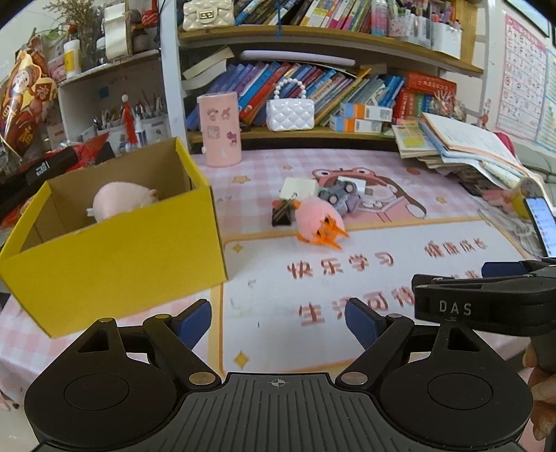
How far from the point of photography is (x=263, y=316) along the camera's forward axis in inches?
9.80

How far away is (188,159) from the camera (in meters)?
0.275

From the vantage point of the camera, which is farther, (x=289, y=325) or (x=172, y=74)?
(x=172, y=74)

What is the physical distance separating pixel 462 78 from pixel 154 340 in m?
1.152

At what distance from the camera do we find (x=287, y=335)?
0.231 m

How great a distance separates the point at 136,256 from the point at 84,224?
0.235 meters

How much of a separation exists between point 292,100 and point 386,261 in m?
0.488

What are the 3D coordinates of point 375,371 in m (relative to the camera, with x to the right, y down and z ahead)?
(0.027, 0.037, 0.062)

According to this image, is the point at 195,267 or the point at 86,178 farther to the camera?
the point at 86,178

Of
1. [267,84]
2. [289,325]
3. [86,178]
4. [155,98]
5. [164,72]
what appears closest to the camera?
[289,325]

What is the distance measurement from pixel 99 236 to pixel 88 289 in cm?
6.3

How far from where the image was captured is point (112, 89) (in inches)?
27.50

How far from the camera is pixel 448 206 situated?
42.9 centimetres

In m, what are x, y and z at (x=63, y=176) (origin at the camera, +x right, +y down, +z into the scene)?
(-0.332, -0.097, 0.286)

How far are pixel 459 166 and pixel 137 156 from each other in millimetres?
682

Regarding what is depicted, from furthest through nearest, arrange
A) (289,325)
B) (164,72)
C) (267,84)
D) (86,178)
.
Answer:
(267,84)
(164,72)
(86,178)
(289,325)

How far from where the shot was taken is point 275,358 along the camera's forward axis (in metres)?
0.213

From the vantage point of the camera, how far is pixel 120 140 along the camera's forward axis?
686 mm

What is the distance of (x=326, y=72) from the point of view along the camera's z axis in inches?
23.63

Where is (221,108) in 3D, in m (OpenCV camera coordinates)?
(-0.119, -0.265, 0.469)

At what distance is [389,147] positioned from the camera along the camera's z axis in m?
0.685

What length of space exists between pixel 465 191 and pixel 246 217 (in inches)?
19.47

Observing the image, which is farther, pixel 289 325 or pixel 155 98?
pixel 155 98
